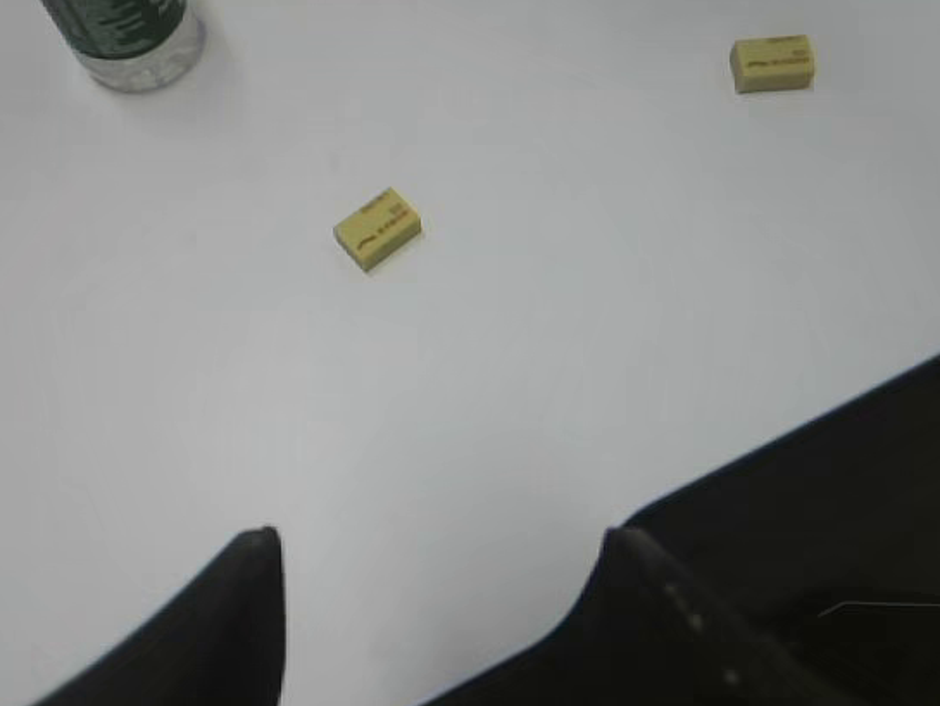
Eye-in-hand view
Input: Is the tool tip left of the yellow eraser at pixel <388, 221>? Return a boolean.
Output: False
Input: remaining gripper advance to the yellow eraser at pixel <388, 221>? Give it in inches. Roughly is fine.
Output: 10 inches.
